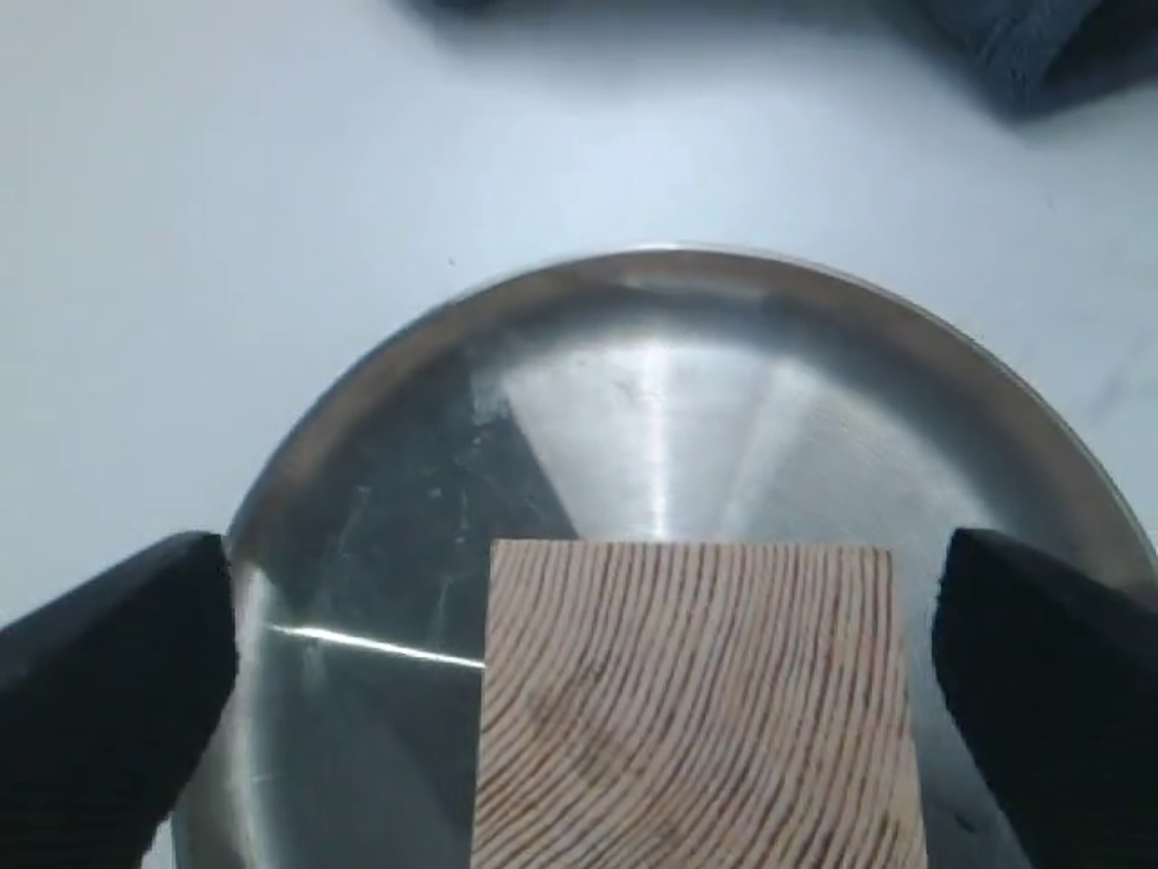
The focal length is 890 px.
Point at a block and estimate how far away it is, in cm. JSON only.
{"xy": [697, 708], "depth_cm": 16.3}
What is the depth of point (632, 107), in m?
0.322
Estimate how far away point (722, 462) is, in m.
0.260
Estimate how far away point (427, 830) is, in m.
0.230
